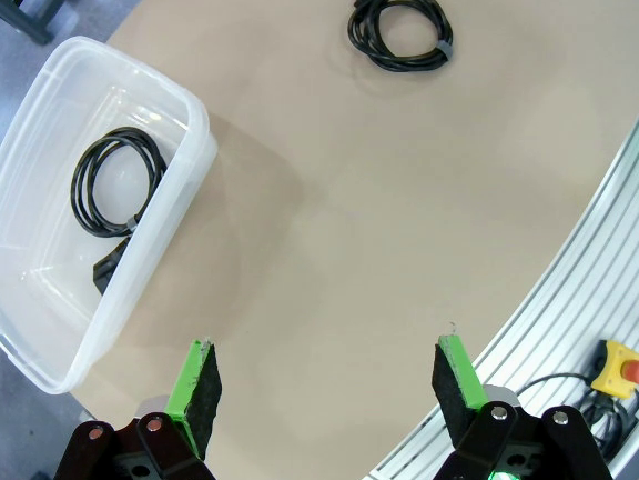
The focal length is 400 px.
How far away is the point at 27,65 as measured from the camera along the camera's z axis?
4.564 feet

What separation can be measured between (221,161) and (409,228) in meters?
0.215

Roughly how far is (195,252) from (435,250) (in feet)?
0.850

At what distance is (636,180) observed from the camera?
526mm

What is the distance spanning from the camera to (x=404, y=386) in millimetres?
416

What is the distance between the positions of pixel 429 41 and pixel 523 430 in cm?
42.5

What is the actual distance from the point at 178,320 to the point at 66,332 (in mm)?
152

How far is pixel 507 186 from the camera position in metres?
0.403

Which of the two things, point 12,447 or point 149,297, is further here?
point 12,447

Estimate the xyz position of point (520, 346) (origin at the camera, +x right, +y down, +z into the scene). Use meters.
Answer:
(0.308, 0.162, 0.549)

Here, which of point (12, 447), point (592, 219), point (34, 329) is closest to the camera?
point (34, 329)

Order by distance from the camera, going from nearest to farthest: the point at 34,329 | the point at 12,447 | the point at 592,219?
1. the point at 34,329
2. the point at 592,219
3. the point at 12,447

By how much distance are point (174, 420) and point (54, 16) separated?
2.057m

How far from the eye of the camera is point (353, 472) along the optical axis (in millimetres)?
421

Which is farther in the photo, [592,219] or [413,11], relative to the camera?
[592,219]

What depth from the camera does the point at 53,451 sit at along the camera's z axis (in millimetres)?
1391

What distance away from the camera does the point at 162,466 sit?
7.8 cm

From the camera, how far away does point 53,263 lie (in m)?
0.435

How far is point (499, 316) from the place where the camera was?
407 millimetres

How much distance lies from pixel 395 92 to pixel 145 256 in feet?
1.002

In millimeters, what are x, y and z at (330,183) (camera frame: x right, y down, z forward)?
(11, -59, 418)

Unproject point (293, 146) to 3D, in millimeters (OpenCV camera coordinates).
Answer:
(-28, -100, 420)

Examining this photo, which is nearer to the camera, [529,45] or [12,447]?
[529,45]
